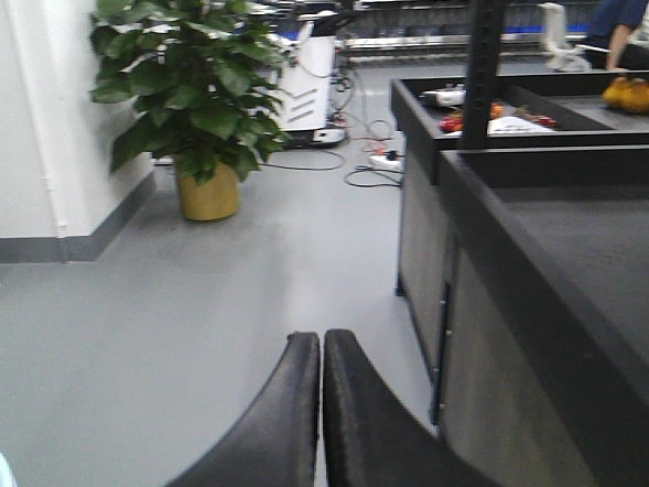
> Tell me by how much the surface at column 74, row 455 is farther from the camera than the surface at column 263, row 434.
About 130.2 cm
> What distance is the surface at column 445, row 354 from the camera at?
About 125.2 cm
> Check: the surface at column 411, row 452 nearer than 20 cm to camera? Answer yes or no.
Yes
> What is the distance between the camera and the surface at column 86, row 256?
About 230.5 cm
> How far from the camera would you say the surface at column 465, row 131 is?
About 105.3 cm
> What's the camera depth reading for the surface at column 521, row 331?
About 70.6 cm
